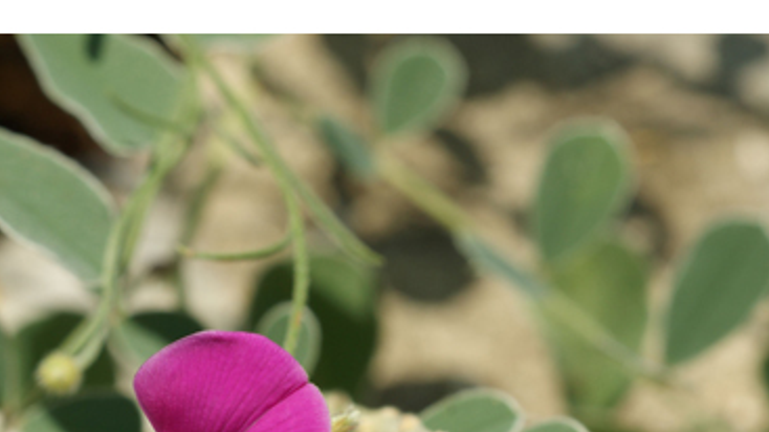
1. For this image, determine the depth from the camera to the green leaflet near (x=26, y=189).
The camera is separated from the green leaflet near (x=26, y=189) by 0.172 meters.
